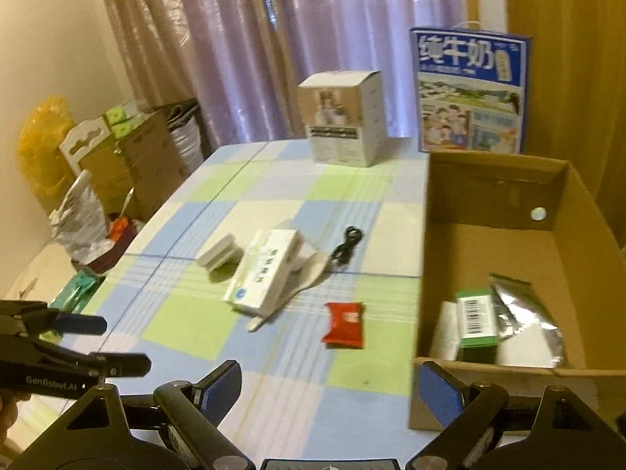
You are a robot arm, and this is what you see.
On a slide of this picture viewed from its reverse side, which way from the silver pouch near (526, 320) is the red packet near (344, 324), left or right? right
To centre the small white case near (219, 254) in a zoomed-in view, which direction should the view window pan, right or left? left
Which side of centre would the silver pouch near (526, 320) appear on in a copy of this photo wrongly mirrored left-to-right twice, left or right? right
